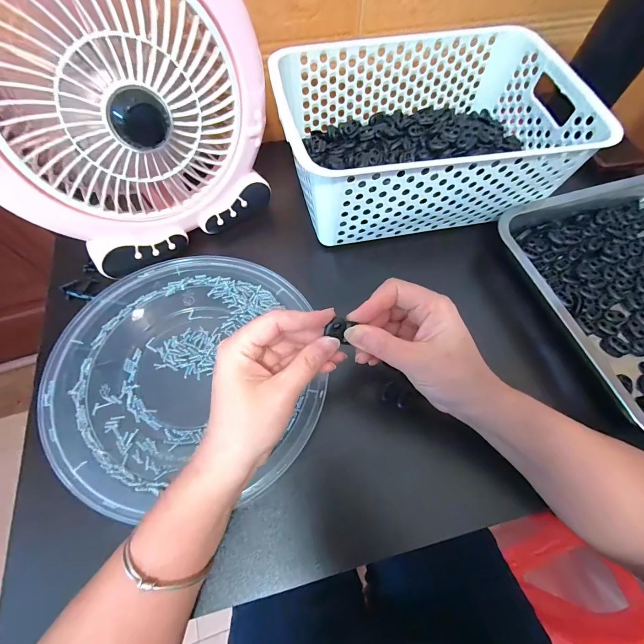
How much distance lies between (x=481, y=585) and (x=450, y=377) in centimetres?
29.6

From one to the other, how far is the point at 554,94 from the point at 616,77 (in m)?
0.09

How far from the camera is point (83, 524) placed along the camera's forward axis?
10.51 inches

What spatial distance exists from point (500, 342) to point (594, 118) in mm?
251

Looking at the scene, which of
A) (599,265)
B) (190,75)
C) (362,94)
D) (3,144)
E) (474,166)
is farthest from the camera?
(362,94)

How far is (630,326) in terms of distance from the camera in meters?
0.34

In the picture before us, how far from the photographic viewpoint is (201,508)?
0.641 feet

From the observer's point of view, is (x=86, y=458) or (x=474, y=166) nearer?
(x=86, y=458)

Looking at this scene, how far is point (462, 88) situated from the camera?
1.458ft

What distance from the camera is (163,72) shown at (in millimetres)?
257

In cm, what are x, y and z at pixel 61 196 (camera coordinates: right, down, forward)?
(-22.2, -10.7, 27.5)

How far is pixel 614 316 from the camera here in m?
0.35

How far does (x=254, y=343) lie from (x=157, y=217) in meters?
0.21

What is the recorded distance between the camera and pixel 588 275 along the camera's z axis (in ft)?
1.18

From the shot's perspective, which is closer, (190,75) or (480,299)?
(190,75)

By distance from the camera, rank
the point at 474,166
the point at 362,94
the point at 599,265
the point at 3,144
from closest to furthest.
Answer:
the point at 3,144 < the point at 474,166 < the point at 599,265 < the point at 362,94

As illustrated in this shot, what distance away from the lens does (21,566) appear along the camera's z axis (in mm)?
241

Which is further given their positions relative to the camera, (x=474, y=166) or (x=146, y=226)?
(x=146, y=226)

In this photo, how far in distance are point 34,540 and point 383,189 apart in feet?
1.34

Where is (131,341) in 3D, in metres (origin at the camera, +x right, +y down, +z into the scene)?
(-0.186, 0.019, 0.315)

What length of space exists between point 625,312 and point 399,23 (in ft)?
1.45

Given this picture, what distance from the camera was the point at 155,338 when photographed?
0.31m

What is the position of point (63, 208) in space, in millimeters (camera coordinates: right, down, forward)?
(-228, -100, 285)
